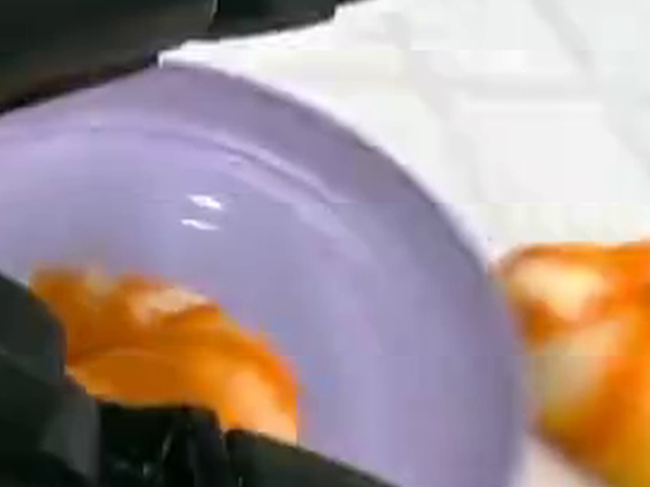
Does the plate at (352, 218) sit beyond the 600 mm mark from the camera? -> no
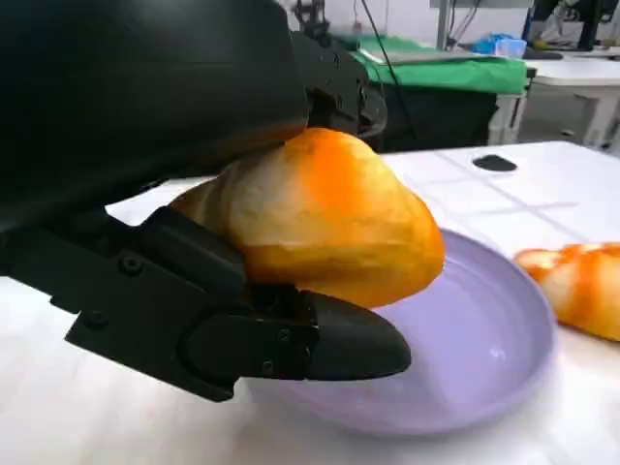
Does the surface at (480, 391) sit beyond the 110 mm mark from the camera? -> yes
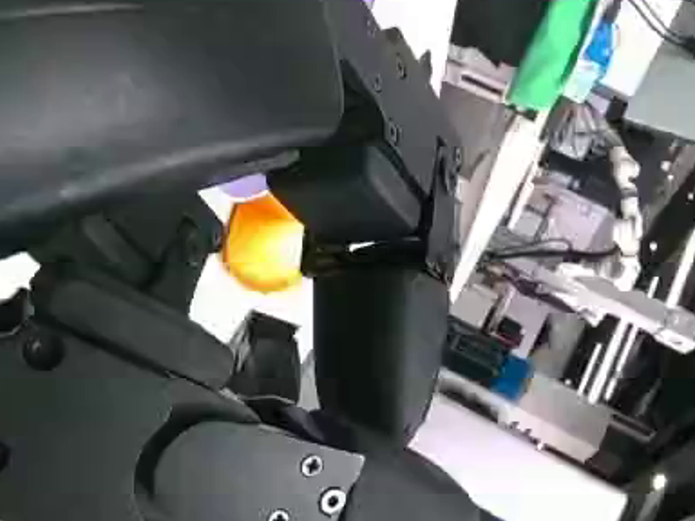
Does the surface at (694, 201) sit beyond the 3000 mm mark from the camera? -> yes
